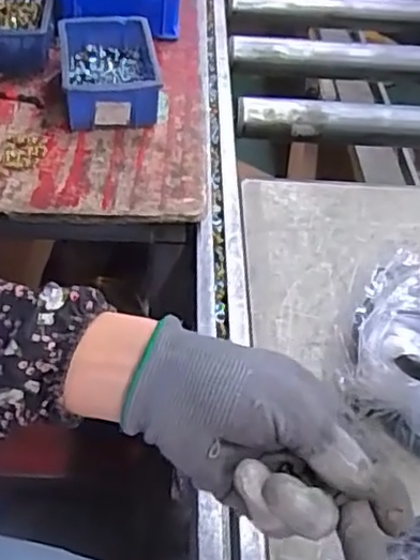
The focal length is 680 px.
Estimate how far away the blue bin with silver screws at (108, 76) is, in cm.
70.1
